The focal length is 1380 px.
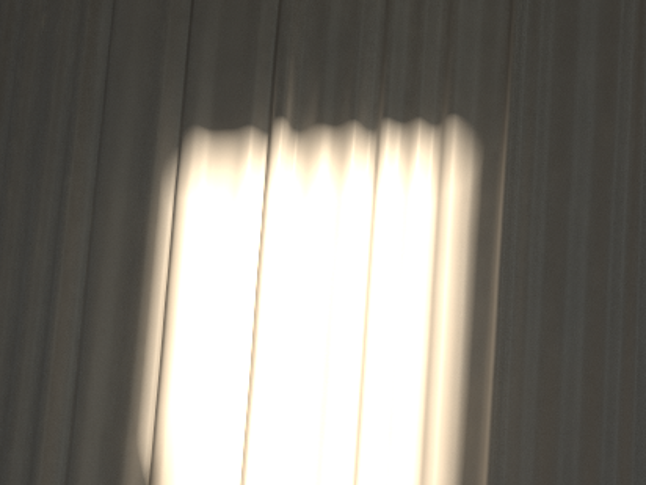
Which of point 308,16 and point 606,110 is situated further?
point 308,16

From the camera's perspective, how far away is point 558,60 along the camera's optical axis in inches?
323

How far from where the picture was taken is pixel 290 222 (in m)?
8.36

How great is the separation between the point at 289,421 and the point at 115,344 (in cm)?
123

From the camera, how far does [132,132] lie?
8.77 metres

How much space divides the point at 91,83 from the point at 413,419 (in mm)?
3055

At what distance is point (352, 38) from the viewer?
8.53 meters

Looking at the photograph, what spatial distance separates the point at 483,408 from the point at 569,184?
133 centimetres

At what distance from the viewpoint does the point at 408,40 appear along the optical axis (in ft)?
27.8

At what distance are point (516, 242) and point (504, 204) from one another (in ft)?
0.73

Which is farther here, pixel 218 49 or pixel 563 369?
pixel 218 49

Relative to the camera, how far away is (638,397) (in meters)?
7.46

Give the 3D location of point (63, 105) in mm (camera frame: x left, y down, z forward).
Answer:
(1668, -872, 8969)

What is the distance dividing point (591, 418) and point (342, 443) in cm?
138

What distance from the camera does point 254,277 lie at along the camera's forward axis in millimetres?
8315

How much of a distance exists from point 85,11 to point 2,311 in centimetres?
199

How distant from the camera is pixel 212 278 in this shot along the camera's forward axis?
27.4ft

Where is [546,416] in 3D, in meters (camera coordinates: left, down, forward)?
(-1.21, 0.95, 7.58)

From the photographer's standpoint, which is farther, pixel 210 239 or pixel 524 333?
pixel 210 239

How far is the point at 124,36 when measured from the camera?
8929 millimetres

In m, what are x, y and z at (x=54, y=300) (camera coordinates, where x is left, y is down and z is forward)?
(1.67, 0.35, 8.51)
